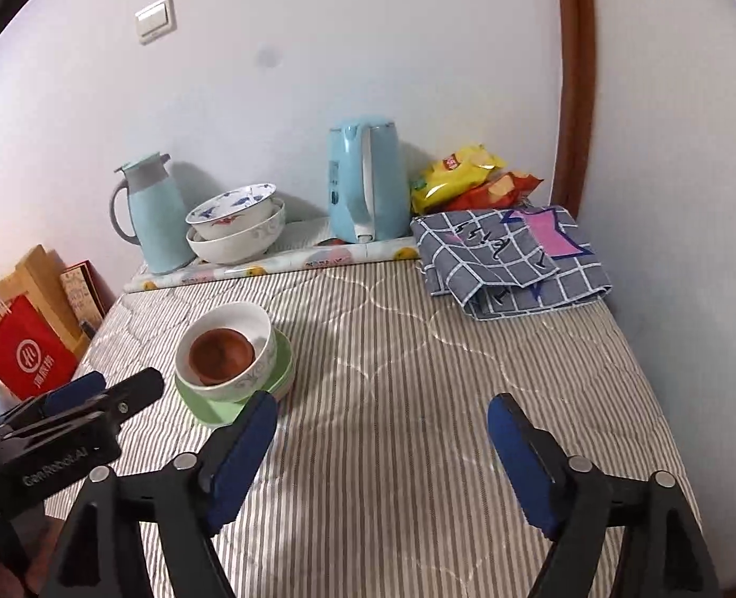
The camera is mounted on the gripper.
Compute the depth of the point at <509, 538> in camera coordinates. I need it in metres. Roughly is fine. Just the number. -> 0.21
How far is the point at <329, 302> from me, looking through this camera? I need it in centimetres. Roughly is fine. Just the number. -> 46
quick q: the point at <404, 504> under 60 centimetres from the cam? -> Yes
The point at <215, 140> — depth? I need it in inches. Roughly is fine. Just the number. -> 22
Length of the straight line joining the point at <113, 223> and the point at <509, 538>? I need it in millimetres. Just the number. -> 756
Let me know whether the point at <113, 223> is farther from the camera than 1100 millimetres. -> No
